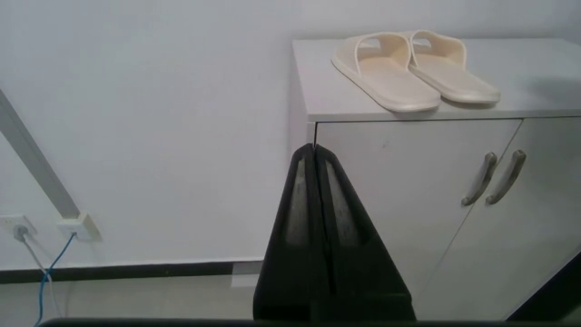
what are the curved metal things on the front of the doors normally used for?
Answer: pulling the doors open
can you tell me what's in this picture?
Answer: a pair of cream slippers sits on top of a white cabinet against a white wall, with a dark gripper in the foreground and cables plugged in at the left.
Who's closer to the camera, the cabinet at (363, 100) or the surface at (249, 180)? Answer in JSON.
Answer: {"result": "cabinet at (363, 100)"}
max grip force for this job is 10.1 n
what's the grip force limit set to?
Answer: 10.1 n
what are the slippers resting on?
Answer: they're on the flat top of a white cabinet.
